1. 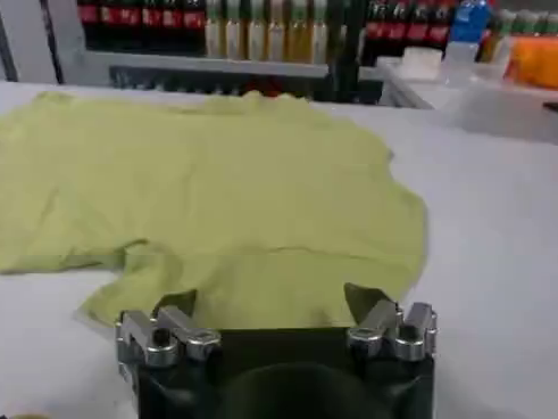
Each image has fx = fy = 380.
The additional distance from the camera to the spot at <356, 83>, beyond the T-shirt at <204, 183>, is 34.5 in.
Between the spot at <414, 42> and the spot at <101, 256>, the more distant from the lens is the spot at <414, 42>.
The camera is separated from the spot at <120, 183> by 14.5 in.
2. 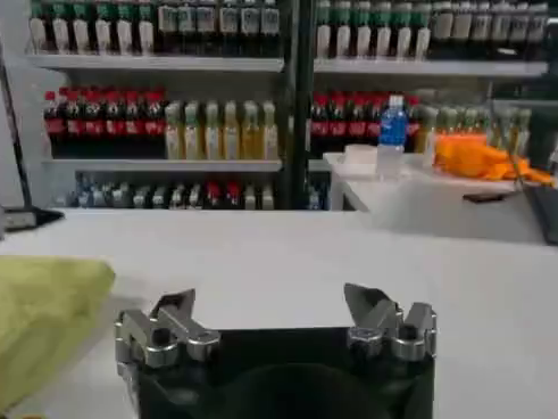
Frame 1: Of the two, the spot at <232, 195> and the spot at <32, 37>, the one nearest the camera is the spot at <232, 195>.
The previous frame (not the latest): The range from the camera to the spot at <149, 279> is 9.9 in.
